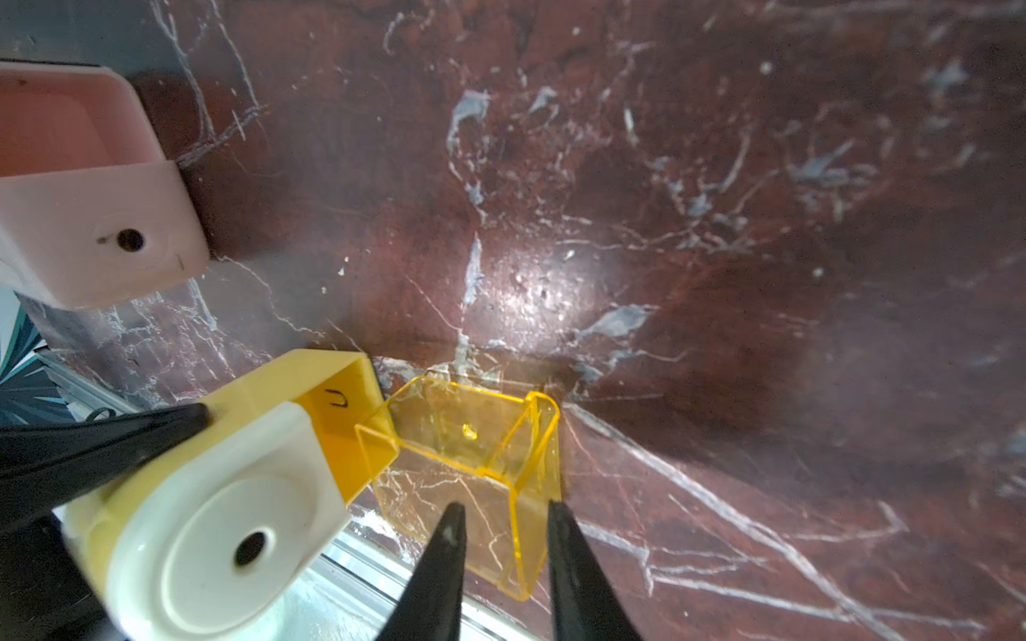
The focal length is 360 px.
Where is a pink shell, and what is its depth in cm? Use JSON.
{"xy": [94, 223], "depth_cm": 13.1}
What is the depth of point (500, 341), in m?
0.116
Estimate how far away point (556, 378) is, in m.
0.112
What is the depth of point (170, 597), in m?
0.085
